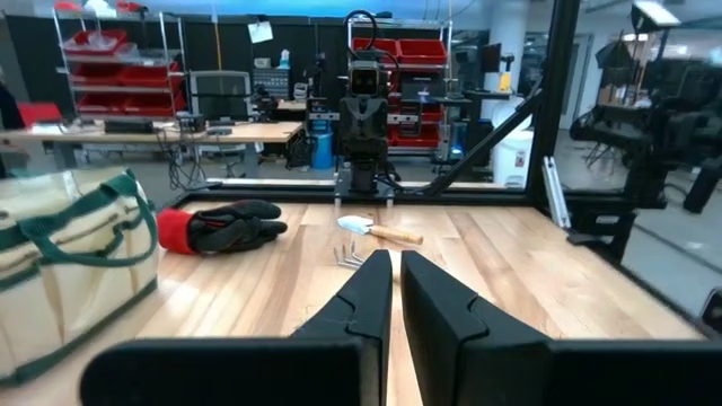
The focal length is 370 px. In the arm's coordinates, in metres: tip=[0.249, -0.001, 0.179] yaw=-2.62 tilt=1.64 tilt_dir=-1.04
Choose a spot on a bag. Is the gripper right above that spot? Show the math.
Bag: at (79, 231)
Spot straight below the gripper: below the picture
Error right in the picture ≈ -0.262 m
Error up in the picture ≈ 0.202 m
Picture right, in the arm's axes = (cos(yaw), sin(yaw)) = (cos(-2.62), sin(-2.62)) = (-0.867, -0.498)
Picture up, in the arm's axes = (-sin(yaw), cos(yaw)) = (0.498, -0.867)
Move = error right × picture right + error up × picture up = -0.262 × (-0.867, -0.498) + 0.202 × (0.498, -0.867) = (0.328, -0.045) m
Goal = tip + move = (0.249, -0.001) + (0.328, -0.045) = (0.577, -0.046) m
Distance to move = √(0.328² + (-0.045)²) = 0.331 m
Lined up (within 0.02 m)? 0.331 ≥ 0.02, so no
